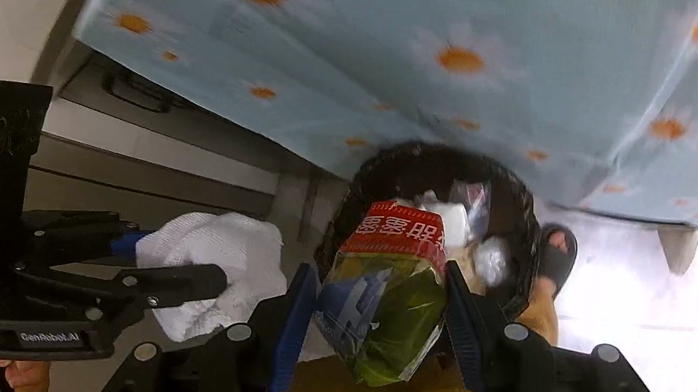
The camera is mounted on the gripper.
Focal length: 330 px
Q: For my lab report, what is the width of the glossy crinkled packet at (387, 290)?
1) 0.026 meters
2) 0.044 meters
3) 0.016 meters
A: 2
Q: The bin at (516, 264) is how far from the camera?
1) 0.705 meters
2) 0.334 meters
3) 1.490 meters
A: 2
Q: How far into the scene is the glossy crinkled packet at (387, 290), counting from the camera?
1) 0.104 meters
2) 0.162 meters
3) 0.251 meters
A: 1
